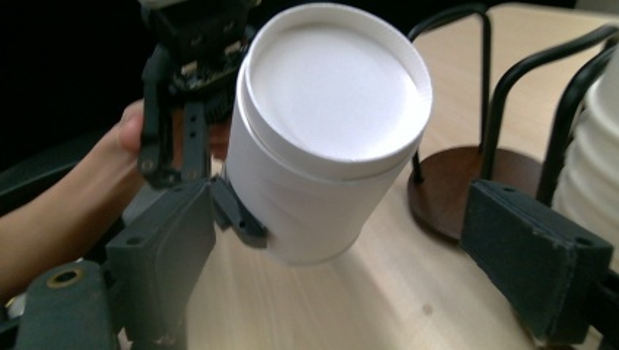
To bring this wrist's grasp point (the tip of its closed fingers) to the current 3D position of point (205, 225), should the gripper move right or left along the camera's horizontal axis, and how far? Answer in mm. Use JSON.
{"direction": "left", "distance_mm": 36}

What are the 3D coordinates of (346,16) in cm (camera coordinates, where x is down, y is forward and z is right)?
(-5.4, 10.8, 1.3)

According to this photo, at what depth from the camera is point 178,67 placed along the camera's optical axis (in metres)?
0.174

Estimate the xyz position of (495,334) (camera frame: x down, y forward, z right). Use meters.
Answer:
(0.088, 0.173, 0.103)

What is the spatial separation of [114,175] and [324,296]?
0.622ft

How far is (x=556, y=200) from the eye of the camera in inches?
5.49

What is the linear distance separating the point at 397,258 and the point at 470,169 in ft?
0.323

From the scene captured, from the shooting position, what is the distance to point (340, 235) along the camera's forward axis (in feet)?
0.466

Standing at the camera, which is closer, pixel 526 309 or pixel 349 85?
pixel 526 309

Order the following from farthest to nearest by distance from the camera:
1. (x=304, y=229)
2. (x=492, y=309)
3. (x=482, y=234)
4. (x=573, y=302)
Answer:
(x=492, y=309) > (x=304, y=229) > (x=482, y=234) > (x=573, y=302)

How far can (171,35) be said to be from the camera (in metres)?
0.156

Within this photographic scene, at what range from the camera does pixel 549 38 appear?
41.0 centimetres

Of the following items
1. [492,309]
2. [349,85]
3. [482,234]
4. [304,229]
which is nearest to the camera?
[482,234]

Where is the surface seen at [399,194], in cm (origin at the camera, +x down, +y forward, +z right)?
(1.7, 27.1, 7.7)

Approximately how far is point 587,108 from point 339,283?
0.167 metres

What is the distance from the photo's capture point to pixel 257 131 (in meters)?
0.100

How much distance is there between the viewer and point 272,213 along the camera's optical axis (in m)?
0.128

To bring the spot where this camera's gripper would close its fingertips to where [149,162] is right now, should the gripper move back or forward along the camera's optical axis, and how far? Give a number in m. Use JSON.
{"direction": "forward", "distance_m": 0.041}

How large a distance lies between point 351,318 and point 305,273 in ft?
0.159

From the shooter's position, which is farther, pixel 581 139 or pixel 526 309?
pixel 581 139

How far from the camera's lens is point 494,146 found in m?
0.163

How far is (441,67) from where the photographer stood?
0.427m

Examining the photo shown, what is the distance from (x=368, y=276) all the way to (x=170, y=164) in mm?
148

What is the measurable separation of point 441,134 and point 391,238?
0.454 ft

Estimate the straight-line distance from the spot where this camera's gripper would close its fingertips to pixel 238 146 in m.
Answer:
0.039

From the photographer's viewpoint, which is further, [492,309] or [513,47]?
[513,47]

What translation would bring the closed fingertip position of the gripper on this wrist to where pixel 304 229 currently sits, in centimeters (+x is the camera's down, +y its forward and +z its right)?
(1.6, 1.9, -1.1)
